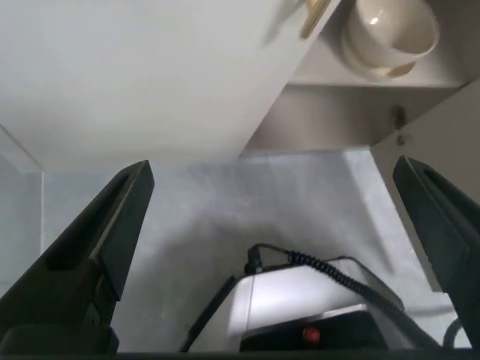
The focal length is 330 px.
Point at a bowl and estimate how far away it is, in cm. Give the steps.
Location: (393, 25)
Edge pixels: (348, 34), (438, 34)
Size in the image = 438 − 348 = 90 px
Physical size ≈ 14.1 cm
Distance from the camera = focal length × physical size ÷ size in the image = 330 × 14.1 ÷ 90 = 51.7 cm
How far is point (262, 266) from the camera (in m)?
0.601
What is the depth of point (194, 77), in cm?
40.5
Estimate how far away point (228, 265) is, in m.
0.791
